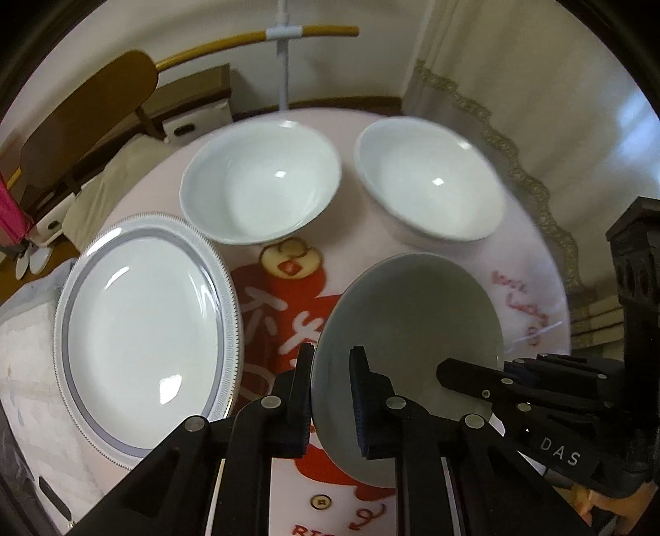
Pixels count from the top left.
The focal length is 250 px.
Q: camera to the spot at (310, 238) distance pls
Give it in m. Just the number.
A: 0.242
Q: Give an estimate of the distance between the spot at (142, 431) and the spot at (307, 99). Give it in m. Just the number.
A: 1.790
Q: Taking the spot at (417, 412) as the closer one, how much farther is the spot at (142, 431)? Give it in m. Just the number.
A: 0.086
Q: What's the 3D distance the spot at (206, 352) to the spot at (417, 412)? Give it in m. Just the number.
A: 0.173
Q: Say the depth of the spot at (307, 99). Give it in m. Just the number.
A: 1.342
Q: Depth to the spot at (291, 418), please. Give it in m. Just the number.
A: 0.068
